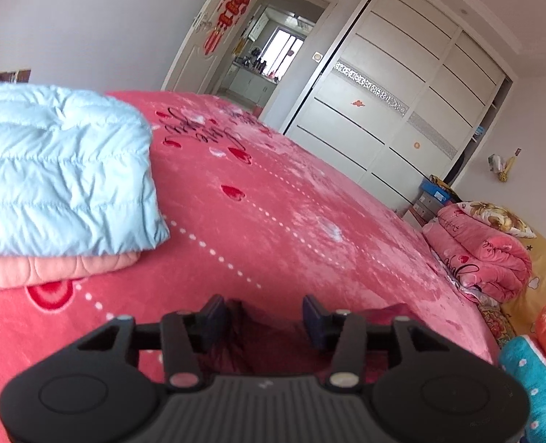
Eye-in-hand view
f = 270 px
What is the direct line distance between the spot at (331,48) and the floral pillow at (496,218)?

Roughly 1800 millimetres.

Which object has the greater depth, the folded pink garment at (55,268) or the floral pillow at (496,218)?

The floral pillow.

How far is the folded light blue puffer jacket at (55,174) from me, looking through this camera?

Roughly 159 millimetres.

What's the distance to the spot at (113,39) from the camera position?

Roughly 1166 millimetres.

